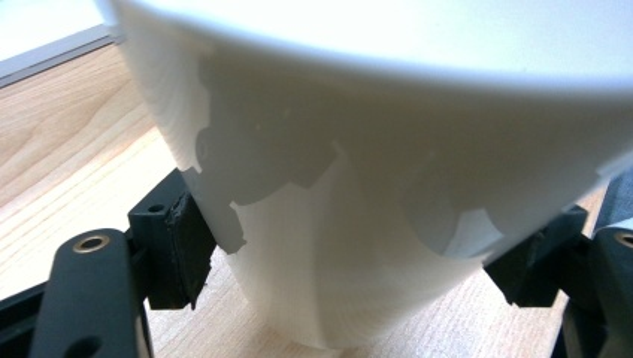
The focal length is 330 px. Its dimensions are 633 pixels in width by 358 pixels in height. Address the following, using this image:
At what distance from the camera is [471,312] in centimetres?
13.3

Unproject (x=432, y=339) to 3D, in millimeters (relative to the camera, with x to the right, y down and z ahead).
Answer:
(45, 63, 126)

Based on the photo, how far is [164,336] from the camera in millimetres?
120

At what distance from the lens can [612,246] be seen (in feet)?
0.219

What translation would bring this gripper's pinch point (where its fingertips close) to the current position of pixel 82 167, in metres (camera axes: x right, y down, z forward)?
(-0.128, -0.008, 0.051)

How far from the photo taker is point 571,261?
0.073 m

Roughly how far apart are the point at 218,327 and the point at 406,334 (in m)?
0.073

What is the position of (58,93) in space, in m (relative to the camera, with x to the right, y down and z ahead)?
(-0.155, -0.052, 0.194)

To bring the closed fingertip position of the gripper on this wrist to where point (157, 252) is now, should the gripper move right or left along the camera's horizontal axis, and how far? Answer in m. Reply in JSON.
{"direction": "left", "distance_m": 0.046}

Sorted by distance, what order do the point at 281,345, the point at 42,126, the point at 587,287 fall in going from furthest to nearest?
the point at 42,126 → the point at 281,345 → the point at 587,287

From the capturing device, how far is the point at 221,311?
12.7 cm

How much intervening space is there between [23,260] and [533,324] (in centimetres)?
21.1

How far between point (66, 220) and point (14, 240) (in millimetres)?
20

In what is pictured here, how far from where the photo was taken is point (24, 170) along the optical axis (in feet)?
0.521

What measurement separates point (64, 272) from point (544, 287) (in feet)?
0.343

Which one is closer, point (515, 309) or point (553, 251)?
point (553, 251)

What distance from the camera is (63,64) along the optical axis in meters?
0.211

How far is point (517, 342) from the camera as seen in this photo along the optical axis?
0.416ft

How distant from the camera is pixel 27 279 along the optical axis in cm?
12.8

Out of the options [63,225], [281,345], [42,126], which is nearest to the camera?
[281,345]

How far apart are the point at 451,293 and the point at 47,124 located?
0.738 ft

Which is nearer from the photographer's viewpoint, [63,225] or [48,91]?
[63,225]

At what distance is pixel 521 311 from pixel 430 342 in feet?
0.141

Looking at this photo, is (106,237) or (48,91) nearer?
(106,237)

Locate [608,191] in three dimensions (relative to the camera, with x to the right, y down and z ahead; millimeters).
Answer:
(154, 7, 169)

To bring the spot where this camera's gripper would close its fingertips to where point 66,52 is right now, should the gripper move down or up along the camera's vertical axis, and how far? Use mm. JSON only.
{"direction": "up", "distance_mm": 85}

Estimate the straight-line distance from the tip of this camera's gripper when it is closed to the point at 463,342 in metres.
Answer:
0.080
